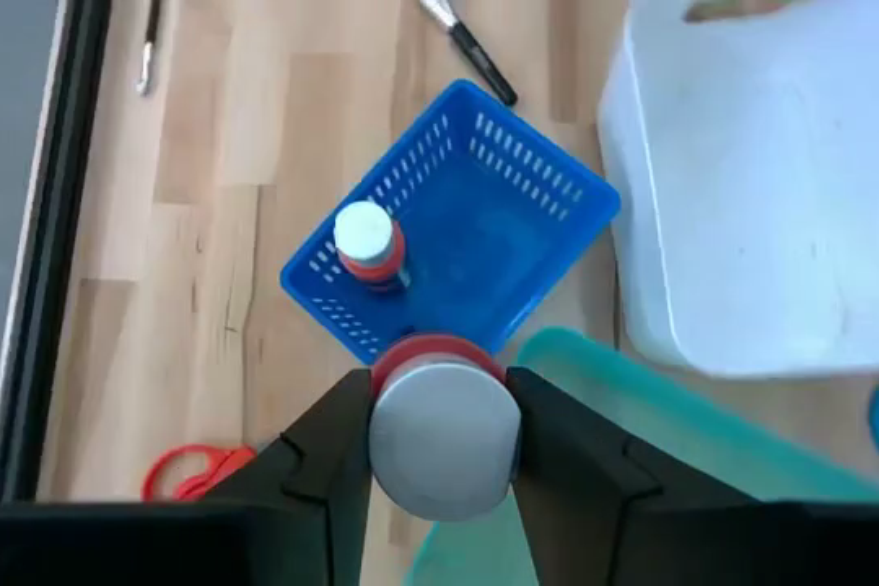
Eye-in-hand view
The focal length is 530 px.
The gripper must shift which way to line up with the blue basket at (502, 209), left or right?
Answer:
right
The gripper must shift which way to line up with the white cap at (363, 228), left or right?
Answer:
left
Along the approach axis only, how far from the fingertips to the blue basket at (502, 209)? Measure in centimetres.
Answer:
23.4 centimetres
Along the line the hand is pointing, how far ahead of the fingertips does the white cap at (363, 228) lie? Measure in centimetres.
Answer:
13.5 centimetres
